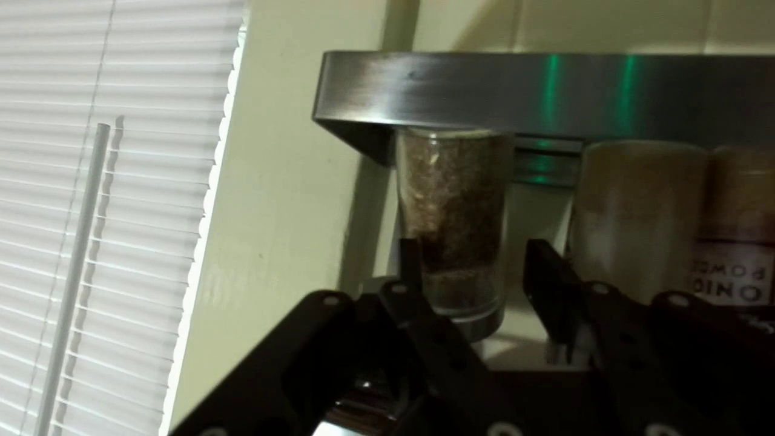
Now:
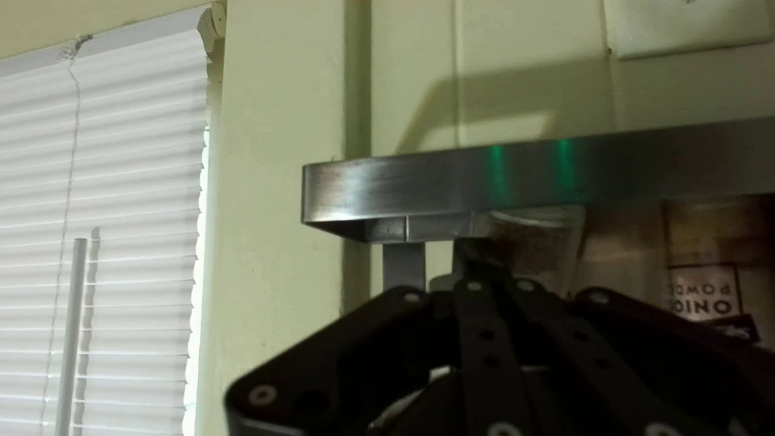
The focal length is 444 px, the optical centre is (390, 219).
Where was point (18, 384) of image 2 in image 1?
[33, 258]
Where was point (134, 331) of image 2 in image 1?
[144, 226]
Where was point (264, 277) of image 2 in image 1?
[271, 185]
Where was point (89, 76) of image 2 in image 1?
out of view
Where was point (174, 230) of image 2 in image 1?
[196, 130]
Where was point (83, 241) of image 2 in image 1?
[106, 127]
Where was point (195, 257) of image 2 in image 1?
[213, 161]
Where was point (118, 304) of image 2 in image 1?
[133, 197]
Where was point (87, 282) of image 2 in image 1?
[106, 170]
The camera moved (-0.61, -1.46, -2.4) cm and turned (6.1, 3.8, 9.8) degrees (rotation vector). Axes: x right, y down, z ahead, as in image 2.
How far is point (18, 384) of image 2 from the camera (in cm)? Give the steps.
In image 1: (33, 258)
Lens distortion: small
Without the rotation = (33, 258) rotated by (-6.1, -3.8, -9.8) degrees = (-10, 378)
Parallax in x = -10 - 18 = -28 px
Pixels from centre = -10 - 390 = -400 px
Depth = (focal length · move right - pixels from centre · move ahead) / parallax = (444 · (-0.61) - (-400) · (-2.4)) / (-28) = (-270.84 - 960) / (-28) = -1230.84 / (-28) = 44.0 cm
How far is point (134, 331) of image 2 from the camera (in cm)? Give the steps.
In image 1: (144, 226)
Lens distortion: small
Without the rotation = (144, 226) rotated by (-6.1, -3.8, -9.8) degrees = (110, 321)
Parallax in x = 110 - 134 = -24 px
Pixels from centre = 110 - 390 = -280 px
Depth = (focal length · move right - pixels from centre · move ahead) / parallax = (444 · (-0.61) - (-280) · (-2.4)) / (-24) = (-270.84 - 672) / (-24) = -942.84 / (-24) = 39.3 cm
